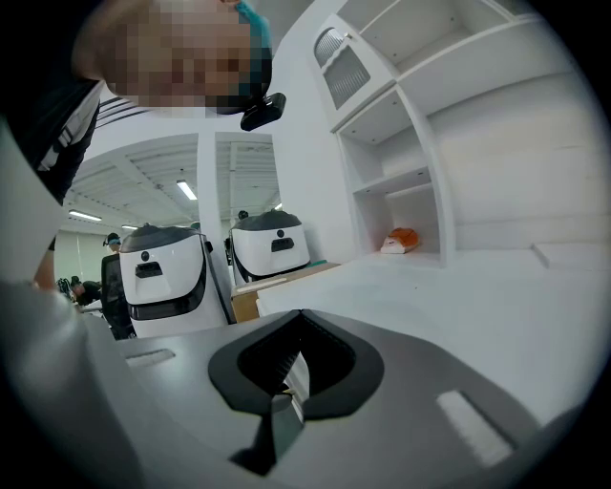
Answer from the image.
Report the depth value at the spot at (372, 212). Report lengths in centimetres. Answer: Approx. 51.5 centimetres
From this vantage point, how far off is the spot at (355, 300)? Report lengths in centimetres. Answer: Approx. 23.0 centimetres
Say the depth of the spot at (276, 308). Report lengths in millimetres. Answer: Approx. 242 millimetres
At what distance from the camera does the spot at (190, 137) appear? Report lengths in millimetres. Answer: Approx. 1232 millimetres
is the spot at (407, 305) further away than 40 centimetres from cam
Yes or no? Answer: No
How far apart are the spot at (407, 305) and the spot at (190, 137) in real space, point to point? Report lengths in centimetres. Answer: Approx. 231.9 centimetres
